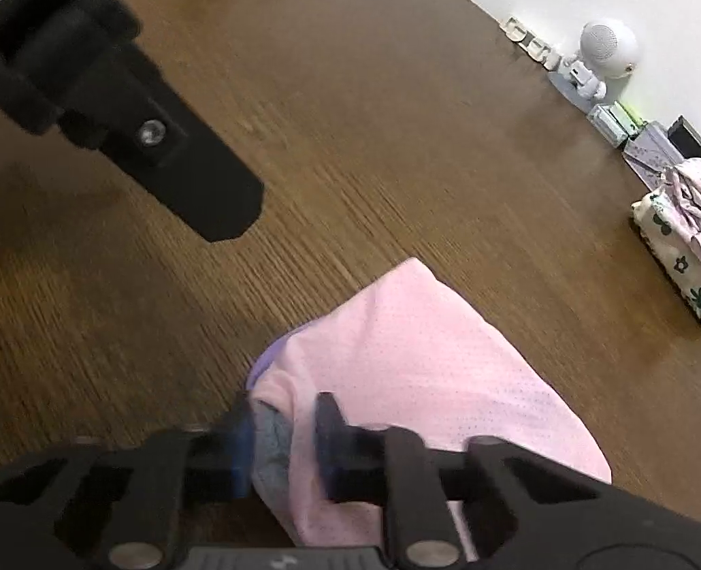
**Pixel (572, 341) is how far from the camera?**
0.290 meters

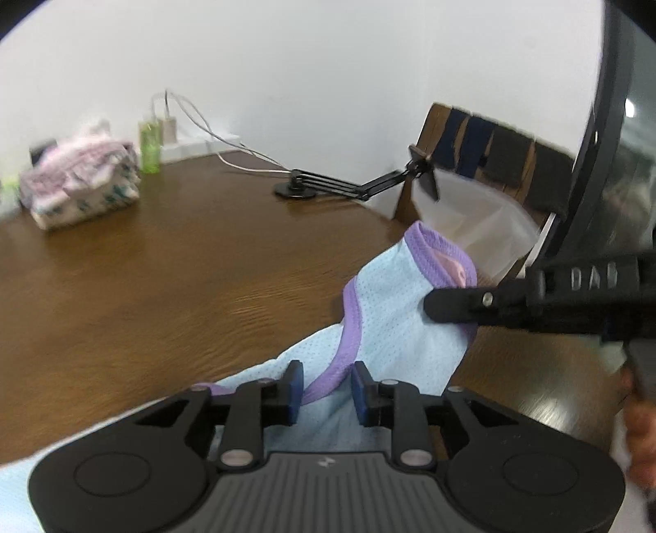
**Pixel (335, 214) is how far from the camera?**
0.365 meters

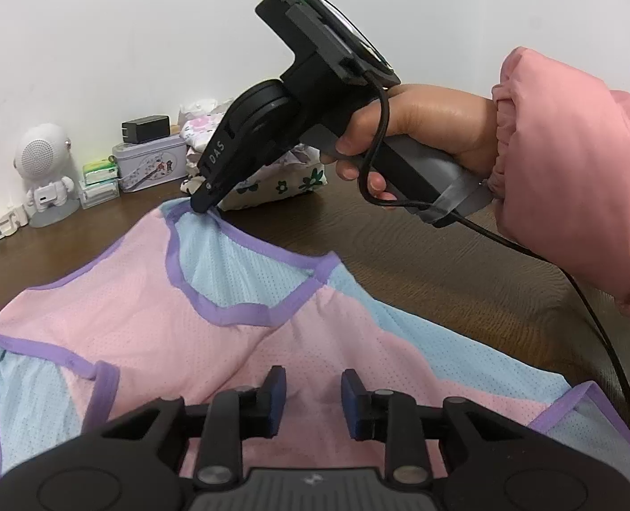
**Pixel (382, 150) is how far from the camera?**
0.192 meters

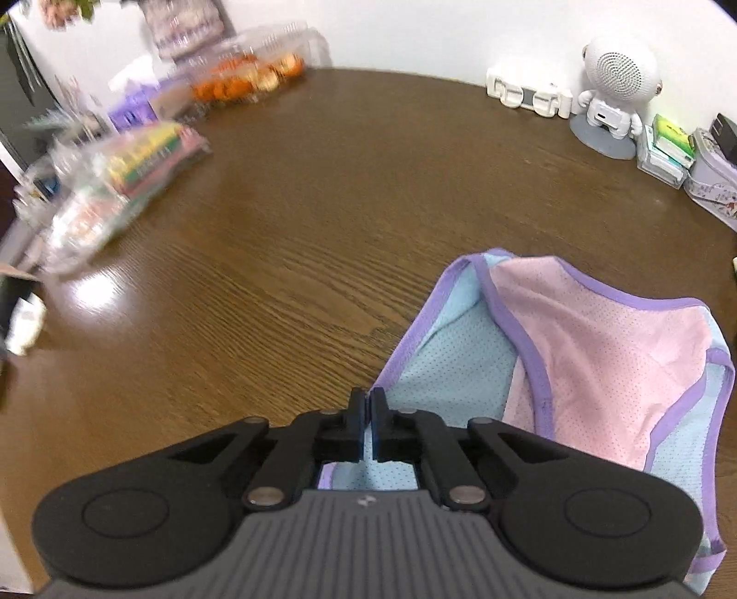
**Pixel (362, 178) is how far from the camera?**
0.286 meters

